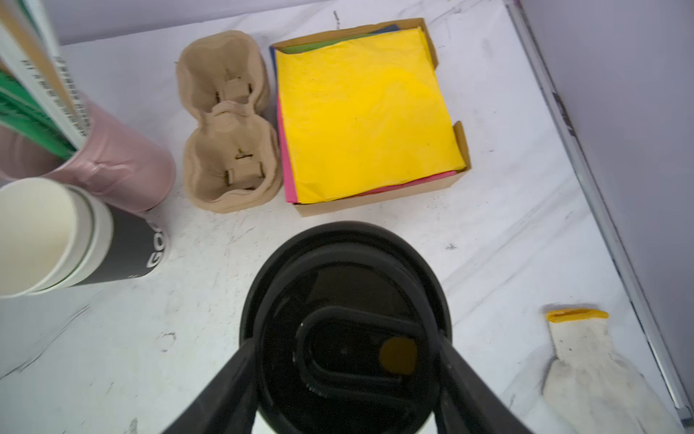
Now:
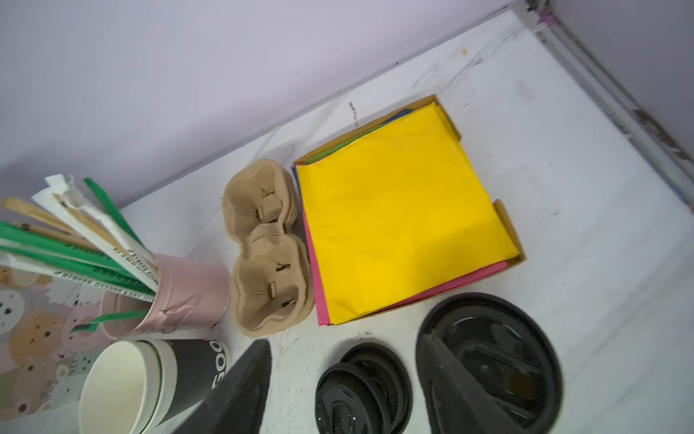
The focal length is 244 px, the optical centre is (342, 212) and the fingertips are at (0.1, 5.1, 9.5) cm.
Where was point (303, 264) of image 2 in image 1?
[273, 147]
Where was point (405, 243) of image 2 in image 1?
[375, 145]
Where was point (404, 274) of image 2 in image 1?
[372, 170]
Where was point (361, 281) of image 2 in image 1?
[331, 170]
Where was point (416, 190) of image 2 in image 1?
[392, 100]
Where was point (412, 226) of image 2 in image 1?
[383, 132]
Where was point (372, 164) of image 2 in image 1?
[355, 69]
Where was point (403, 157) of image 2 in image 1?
[385, 69]
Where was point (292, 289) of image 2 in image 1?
[253, 177]
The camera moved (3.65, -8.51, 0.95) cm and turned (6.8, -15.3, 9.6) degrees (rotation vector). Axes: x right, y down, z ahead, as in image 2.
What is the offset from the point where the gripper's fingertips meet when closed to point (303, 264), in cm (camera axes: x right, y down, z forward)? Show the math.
Match in image 1: (273, 147)
Lens distortion: small, but non-square pixels can throw off triangulation
Depth by eye ≈ 29.2 cm
Right of the camera ≈ -4.7 cm
Down from the camera ≈ 5.8 cm
From the fingertips = (right, down, depth) - fingertips = (-4.7, 5.8, 29.2) - (0.1, 5.1, 9.5) = (-4.8, 0.7, 19.7) cm
Would closing now pinch that exact spot? no
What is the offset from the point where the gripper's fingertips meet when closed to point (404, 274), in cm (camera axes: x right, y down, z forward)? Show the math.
Match in image 1: (372, 170)
Lens distortion: small, but non-square pixels can throw off triangulation
Depth by eye ≈ 25.6 cm
Right of the camera ≈ 6.5 cm
Down from the camera ≈ 6.1 cm
From the fingertips = (right, down, depth) - fingertips = (6.5, 6.1, 25.6) - (0.1, 5.1, 9.5) = (6.4, 1.0, 16.1) cm
Would closing now pinch that exact spot? no
